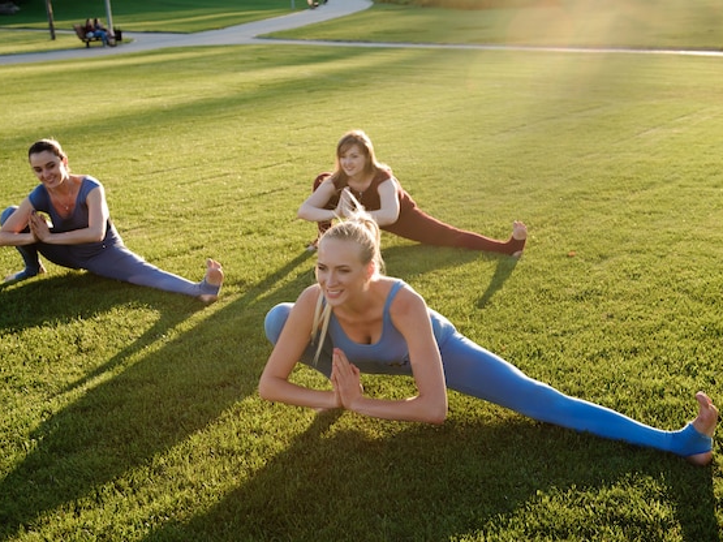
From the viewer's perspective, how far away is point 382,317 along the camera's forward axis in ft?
11.3

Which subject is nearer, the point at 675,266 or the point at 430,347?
the point at 430,347

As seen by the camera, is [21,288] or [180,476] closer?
[180,476]

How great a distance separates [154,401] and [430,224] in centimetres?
338

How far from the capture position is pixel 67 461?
11.9ft

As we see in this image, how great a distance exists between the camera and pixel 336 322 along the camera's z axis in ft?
11.7

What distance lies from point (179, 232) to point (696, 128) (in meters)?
9.37

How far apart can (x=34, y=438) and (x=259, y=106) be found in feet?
41.5

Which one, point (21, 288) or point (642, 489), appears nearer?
point (642, 489)

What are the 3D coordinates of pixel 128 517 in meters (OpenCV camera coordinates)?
(-1.11, 1.17, 3.24)

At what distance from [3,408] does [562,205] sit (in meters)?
6.16

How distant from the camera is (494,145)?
11.4 m

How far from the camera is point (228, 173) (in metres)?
9.88

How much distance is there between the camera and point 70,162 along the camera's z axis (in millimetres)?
10701

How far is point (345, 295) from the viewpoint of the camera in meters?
3.25

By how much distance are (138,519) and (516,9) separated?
51.2 metres

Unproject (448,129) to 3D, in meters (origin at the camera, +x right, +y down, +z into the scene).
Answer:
(1.63, -2.64, 12.85)

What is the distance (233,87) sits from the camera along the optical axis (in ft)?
60.3

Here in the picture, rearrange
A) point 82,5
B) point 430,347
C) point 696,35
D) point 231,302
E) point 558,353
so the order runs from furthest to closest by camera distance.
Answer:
point 82,5, point 696,35, point 231,302, point 558,353, point 430,347

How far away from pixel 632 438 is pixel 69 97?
667 inches

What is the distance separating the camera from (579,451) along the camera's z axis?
142 inches

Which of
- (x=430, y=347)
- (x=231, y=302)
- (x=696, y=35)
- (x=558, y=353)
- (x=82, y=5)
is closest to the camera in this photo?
(x=430, y=347)

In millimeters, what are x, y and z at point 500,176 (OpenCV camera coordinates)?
(1909, -1295, 9454)
